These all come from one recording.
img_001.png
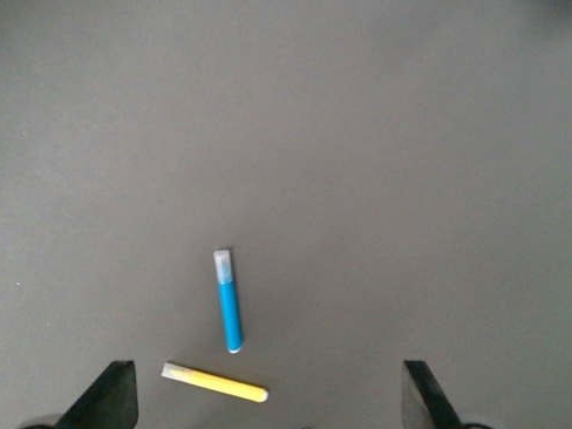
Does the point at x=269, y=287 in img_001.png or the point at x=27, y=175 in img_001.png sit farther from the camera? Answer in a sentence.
The farther one is the point at x=269, y=287 in img_001.png.

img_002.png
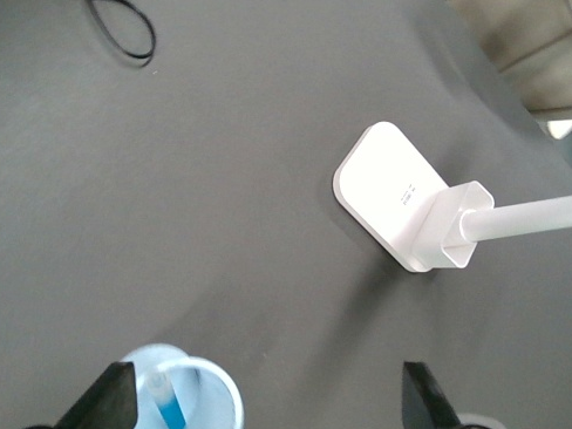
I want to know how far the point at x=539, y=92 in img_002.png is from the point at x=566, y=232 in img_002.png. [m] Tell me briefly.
Roughly 0.246 m in a straight line.

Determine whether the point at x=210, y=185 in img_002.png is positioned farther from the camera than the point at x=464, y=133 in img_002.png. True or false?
false

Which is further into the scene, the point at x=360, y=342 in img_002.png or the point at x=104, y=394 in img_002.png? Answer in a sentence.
The point at x=360, y=342 in img_002.png, it's more distant.

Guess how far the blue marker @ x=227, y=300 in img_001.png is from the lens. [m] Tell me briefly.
Somewhere near 0.485 m.

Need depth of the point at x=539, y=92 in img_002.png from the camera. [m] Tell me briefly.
Somewhere near 0.765 m.

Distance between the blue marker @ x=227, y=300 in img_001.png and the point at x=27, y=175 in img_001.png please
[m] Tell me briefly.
Close to 0.227 m.

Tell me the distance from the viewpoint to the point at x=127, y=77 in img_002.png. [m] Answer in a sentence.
It's 0.409 m away.

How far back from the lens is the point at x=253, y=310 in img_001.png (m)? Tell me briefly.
Depth: 0.502 m.

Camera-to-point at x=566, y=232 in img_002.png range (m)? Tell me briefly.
Estimated at 0.699 m.

